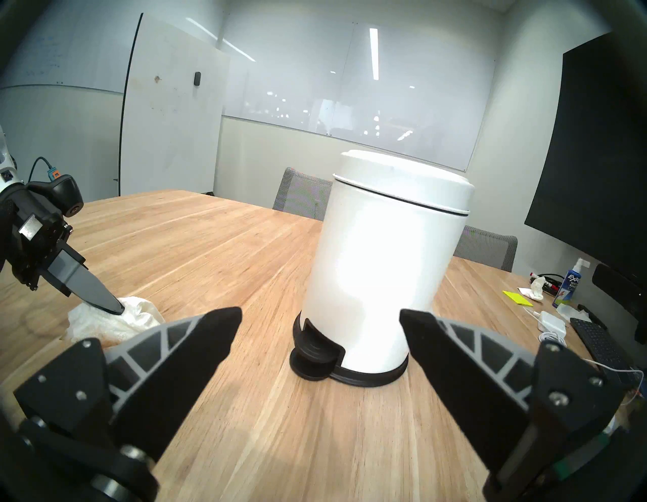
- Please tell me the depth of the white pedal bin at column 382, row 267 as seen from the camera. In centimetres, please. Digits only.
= 25.0
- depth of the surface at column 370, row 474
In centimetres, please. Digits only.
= 19.7
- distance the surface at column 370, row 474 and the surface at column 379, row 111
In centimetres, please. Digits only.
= 279.2
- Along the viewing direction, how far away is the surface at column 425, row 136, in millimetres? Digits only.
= 2391
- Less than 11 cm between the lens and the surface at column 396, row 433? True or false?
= False
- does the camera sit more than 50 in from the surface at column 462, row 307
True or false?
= False
